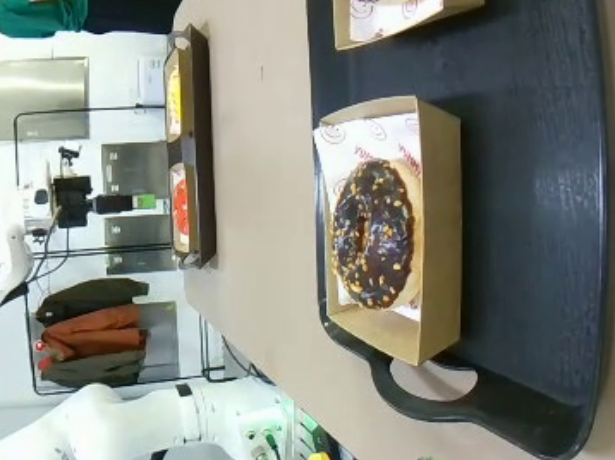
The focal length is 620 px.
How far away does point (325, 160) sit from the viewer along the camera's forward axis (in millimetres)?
435

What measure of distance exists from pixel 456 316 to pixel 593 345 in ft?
0.332

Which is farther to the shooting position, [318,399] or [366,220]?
[318,399]

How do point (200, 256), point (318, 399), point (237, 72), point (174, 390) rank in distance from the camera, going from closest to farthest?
point (318, 399), point (237, 72), point (200, 256), point (174, 390)

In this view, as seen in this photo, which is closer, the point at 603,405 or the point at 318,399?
the point at 603,405

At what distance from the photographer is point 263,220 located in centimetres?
72.1

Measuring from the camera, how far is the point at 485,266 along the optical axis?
0.327m

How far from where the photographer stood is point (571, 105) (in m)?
0.260

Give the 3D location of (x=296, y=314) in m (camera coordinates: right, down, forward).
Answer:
(-0.011, 0.086, 0.629)

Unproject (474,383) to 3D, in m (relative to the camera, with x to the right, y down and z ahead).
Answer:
(0.092, 0.081, 0.322)

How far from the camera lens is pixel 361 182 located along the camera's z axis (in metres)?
0.392

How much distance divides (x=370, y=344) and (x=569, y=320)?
14.8 centimetres

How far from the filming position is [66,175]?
0.974 meters

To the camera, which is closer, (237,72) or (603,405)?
(603,405)

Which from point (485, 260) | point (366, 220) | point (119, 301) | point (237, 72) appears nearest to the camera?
point (485, 260)

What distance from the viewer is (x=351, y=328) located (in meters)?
0.416

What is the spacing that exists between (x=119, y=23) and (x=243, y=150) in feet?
8.552

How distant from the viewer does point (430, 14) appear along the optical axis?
30.8 centimetres

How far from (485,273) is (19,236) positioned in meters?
0.844

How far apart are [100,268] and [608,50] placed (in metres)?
4.406

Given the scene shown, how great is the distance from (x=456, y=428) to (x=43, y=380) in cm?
445.1

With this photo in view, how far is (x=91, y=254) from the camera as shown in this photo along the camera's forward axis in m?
4.307

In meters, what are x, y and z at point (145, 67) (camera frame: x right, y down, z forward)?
(-1.182, -1.236, 4.458)
